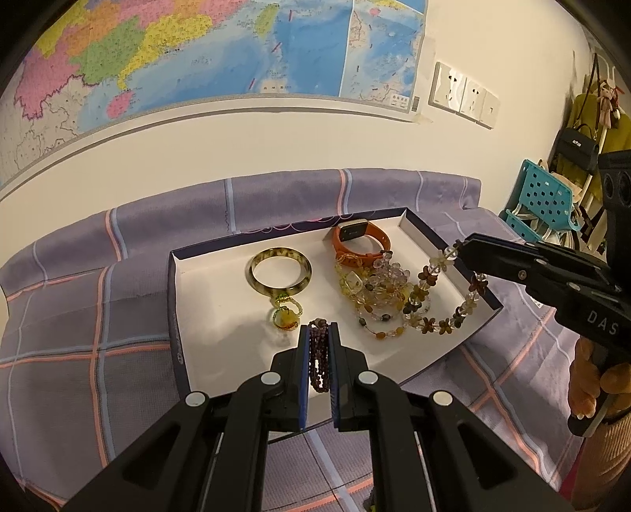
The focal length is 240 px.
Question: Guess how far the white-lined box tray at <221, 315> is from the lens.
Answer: 20 centimetres

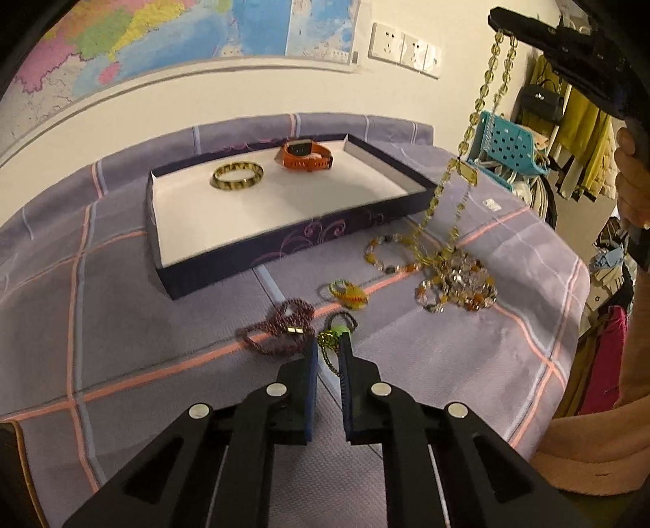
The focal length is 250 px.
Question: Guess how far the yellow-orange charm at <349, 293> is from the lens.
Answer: 17 centimetres

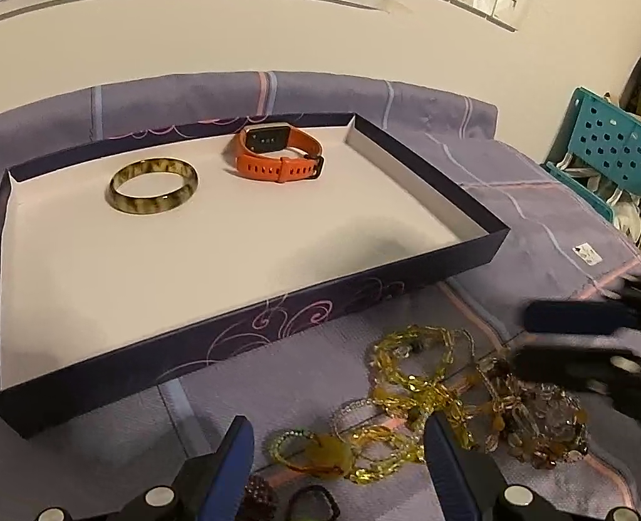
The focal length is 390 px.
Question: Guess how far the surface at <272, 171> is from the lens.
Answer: 27 centimetres

